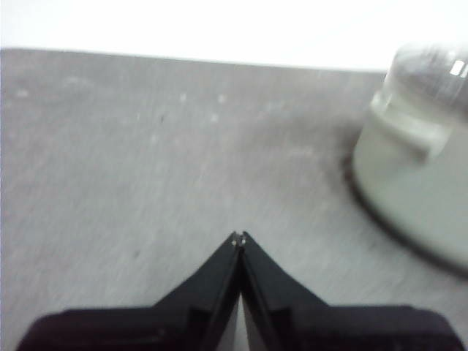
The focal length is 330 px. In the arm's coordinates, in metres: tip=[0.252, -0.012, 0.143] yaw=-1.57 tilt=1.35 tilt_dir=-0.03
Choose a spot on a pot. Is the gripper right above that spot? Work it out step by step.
Pot: pixel (418, 198)
Going straight down, the gripper lands: below the picture
Gap right in the picture ~ 0.161 m
Gap up in the picture ~ 0.133 m
Picture right, in the arm's axes = (cos(yaw), sin(yaw)) = (cos(-1.57), sin(-1.57)) = (0.001, -1.000)
Picture up, in the arm's axes = (-sin(yaw), cos(yaw)) = (1.000, 0.001)
Move = gap right * picture right + gap up * picture up = 0.161 * (0.001, -1.000) + 0.133 * (1.000, 0.001) = (0.133, -0.161) m
Goal = tip + move = (0.252, -0.012) + (0.133, -0.161) = (0.385, -0.173) m
Length of the move = sqrt(0.133**2 + (-0.161)**2) = 0.209 m
Lined up (within 0.02 m)? 0.209 >= 0.02, so no
